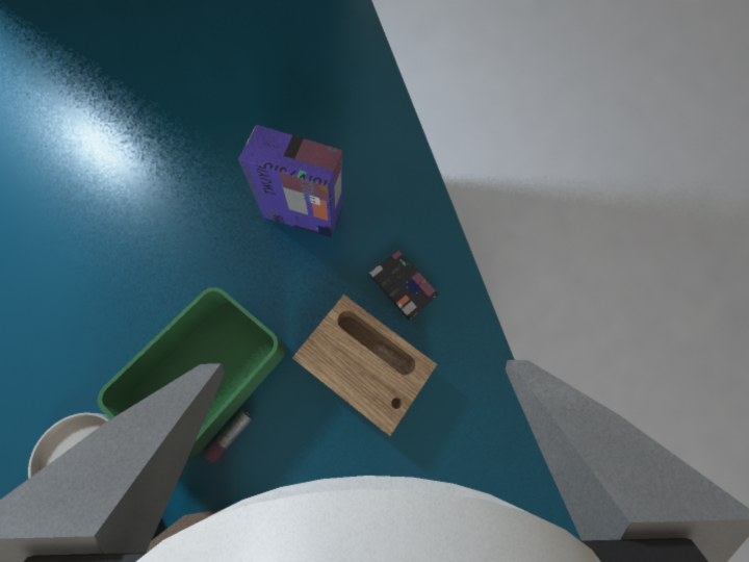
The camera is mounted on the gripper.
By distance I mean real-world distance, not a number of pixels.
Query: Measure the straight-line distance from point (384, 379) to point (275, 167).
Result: 23.1 cm
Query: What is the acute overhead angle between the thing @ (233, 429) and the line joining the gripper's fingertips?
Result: 50°
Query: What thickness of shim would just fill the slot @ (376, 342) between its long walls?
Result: 2.1 cm
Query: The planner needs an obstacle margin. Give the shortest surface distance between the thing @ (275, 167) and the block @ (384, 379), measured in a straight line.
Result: 8.3 cm
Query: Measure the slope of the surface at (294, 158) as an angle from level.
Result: 0°
